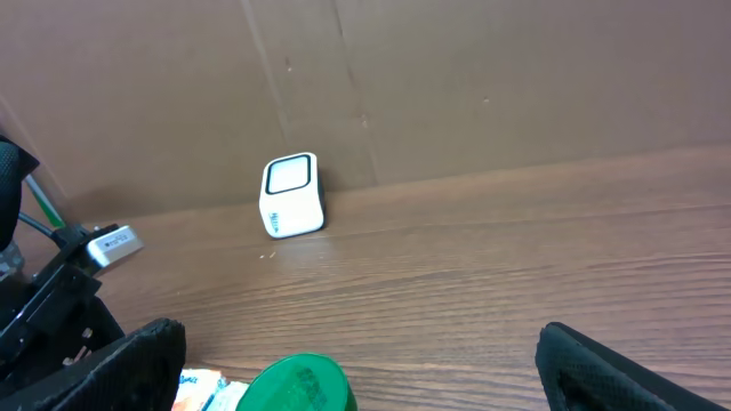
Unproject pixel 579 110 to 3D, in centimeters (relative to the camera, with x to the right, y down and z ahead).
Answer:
(30.7, -13.3, 51.9)

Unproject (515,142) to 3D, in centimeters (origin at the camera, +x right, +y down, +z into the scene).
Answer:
(23.3, -9.4, 56.1)

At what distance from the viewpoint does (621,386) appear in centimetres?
6.5

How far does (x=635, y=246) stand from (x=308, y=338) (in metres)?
0.330

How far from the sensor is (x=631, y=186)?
0.453m

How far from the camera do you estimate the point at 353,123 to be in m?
0.606

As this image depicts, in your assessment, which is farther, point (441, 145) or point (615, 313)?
point (441, 145)

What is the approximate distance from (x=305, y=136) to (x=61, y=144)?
581mm

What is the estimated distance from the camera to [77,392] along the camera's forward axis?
61mm

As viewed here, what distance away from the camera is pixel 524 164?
0.572m

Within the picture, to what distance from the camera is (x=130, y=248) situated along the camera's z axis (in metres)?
0.307

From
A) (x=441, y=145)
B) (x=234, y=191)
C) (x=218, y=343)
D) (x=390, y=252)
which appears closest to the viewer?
(x=218, y=343)

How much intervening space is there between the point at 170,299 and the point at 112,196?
19.63 inches

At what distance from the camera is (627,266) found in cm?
33.7

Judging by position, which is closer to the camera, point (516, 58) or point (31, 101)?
point (516, 58)

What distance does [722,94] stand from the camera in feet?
1.549

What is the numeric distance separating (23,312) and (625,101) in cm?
66.2
